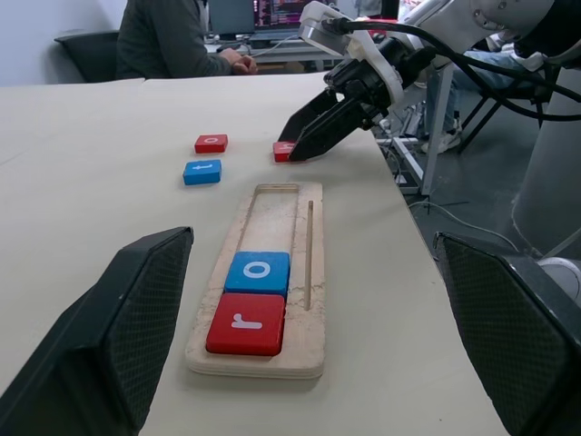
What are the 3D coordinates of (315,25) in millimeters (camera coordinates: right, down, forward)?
(19, -151, 272)

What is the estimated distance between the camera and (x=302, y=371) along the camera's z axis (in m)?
0.139

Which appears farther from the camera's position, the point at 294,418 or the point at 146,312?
the point at 294,418

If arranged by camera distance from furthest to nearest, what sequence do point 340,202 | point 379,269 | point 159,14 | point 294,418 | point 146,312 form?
1. point 159,14
2. point 340,202
3. point 379,269
4. point 294,418
5. point 146,312

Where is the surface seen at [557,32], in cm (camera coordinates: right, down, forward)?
(20.0, -14.2, 26.2)

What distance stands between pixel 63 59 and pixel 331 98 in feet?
3.331

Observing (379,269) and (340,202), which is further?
(340,202)

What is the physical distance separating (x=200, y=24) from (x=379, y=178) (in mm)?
844

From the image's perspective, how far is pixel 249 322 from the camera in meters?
0.152

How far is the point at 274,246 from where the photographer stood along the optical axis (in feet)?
0.678

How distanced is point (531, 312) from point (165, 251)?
0.244 ft

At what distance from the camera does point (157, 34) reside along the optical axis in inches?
34.99

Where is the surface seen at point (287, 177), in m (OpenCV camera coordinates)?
(-0.002, -0.036, 0.294)

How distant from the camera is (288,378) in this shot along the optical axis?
5.51 inches

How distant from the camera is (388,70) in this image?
281mm

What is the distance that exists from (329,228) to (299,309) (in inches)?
3.14

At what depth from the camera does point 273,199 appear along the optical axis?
0.259 metres

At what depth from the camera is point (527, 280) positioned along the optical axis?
0.221 ft

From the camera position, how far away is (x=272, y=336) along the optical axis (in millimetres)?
146

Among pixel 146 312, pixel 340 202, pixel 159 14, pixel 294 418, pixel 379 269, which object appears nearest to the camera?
pixel 146 312

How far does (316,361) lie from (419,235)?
0.393 feet

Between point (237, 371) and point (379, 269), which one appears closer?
point (237, 371)
